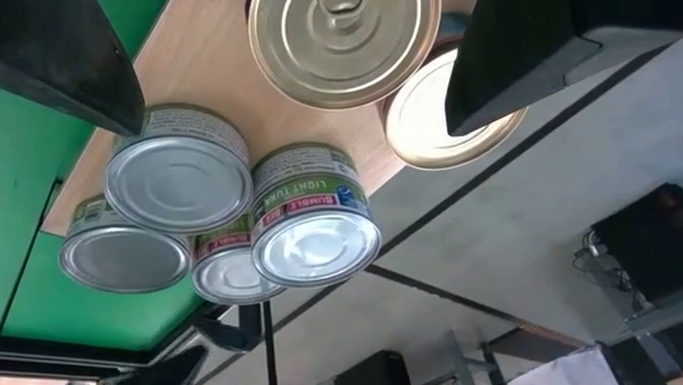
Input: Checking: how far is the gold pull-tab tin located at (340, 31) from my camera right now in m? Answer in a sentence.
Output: The gold pull-tab tin located at (340, 31) sits 0.184 m from the camera.
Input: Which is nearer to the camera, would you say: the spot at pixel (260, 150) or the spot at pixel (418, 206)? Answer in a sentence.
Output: When the spot at pixel (260, 150) and the spot at pixel (418, 206) are compared by distance to the camera, the closer is the spot at pixel (260, 150).
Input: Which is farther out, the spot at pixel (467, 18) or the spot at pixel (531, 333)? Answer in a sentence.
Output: Of the spot at pixel (467, 18) and the spot at pixel (531, 333), the more distant from the viewpoint is the spot at pixel (531, 333).
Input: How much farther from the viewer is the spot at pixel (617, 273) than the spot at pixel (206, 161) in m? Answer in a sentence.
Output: The depth of the spot at pixel (617, 273) exceeds that of the spot at pixel (206, 161) by 2.094 m.
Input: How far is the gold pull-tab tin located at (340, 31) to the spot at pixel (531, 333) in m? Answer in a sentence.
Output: The actual distance between the gold pull-tab tin located at (340, 31) and the spot at pixel (531, 333) is close to 3.890 m.
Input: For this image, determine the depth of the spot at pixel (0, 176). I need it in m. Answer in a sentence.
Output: Relative to the camera, the spot at pixel (0, 176) sits at a depth of 0.295 m.
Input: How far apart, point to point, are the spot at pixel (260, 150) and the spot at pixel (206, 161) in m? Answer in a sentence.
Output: From the spot at pixel (260, 150) to the spot at pixel (206, 161) it is 0.048 m.
